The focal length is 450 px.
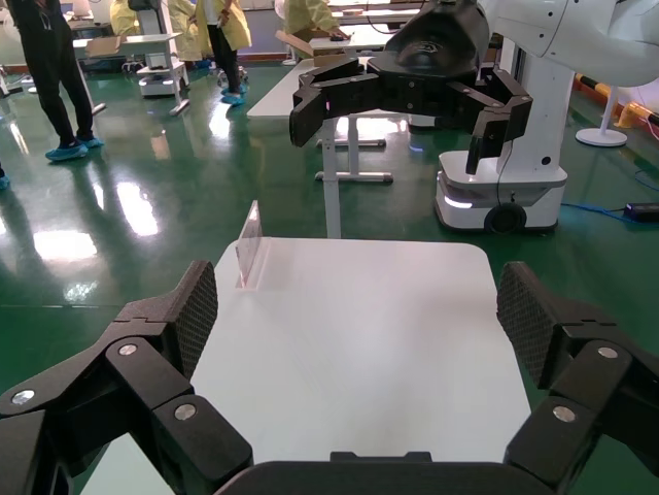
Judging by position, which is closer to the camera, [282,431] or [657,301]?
[282,431]

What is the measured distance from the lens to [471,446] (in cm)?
62.0

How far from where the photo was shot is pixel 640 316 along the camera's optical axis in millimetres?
1697

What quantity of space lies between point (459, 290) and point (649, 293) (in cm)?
139.5

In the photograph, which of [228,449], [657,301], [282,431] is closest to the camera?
[228,449]

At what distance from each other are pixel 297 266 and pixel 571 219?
1.897m

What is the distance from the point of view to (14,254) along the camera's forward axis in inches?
90.46

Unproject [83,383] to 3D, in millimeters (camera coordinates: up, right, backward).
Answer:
(-31, -56, -102)

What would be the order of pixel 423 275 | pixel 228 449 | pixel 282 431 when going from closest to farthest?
pixel 228 449 < pixel 282 431 < pixel 423 275

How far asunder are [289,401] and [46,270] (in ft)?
6.613

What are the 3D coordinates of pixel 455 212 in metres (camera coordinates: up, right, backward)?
(0.160, 0.585, -2.077)

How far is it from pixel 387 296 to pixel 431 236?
141.7 cm

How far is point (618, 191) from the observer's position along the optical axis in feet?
8.470

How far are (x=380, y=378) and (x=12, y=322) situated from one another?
1852 mm

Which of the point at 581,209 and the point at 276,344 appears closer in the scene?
the point at 276,344

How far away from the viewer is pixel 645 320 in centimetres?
167.6

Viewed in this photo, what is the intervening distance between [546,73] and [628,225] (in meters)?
1.118

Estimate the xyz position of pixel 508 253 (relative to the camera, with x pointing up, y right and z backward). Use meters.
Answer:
(-0.026, 0.809, -2.021)

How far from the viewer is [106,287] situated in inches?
82.25

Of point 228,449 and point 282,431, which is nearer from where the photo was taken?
point 228,449

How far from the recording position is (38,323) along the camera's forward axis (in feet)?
6.203

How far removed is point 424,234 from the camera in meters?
2.246

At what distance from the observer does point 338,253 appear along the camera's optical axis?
100.0 cm
